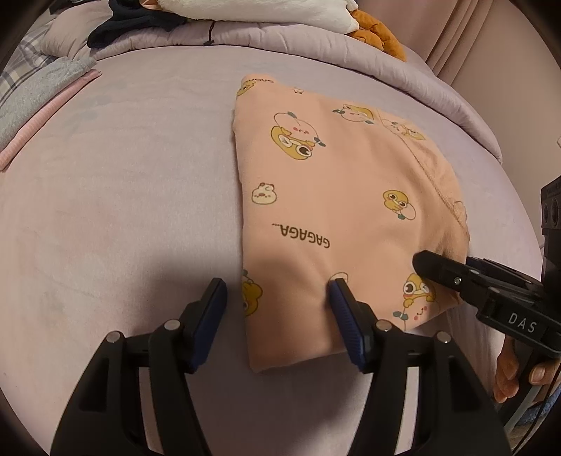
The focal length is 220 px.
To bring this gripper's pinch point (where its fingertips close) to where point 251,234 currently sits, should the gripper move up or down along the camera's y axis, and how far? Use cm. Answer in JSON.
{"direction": "up", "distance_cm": 3.2}

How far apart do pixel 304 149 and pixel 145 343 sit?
0.475 feet

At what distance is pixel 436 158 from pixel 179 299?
21.1 centimetres

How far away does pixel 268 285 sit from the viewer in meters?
0.100

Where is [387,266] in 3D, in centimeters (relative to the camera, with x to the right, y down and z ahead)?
(6.6, 2.3, 12.1)

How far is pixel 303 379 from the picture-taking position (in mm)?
96

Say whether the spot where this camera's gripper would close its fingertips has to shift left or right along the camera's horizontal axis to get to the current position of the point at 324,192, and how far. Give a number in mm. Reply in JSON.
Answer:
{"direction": "right", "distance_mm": 26}

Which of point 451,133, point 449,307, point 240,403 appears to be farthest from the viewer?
point 451,133

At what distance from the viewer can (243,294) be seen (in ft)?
0.337

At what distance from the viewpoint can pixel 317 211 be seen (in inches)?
4.77

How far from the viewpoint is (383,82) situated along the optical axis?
403 millimetres

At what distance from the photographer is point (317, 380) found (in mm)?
96

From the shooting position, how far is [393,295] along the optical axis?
0.115 meters

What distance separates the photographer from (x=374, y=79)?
39.3cm

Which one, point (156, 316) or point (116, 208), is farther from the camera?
point (116, 208)

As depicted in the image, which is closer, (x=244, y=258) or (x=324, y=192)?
(x=244, y=258)

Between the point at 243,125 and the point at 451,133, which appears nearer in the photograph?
the point at 243,125

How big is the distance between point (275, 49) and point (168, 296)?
50.0 cm

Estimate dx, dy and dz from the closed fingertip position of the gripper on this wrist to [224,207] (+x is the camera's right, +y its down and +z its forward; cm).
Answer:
(-3.8, -5.0, 0.8)

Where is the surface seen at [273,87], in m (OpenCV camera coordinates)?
(-0.008, -0.132, 0.169)

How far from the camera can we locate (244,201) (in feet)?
0.384

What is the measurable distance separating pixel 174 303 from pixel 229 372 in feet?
0.154

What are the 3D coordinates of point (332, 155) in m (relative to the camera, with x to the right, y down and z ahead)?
(0.037, -0.054, 0.148)

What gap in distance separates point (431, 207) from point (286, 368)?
0.144m

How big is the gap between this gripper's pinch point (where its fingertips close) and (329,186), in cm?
7.0

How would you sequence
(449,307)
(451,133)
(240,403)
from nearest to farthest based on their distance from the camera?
(240,403), (449,307), (451,133)

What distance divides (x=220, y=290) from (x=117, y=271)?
0.227 feet
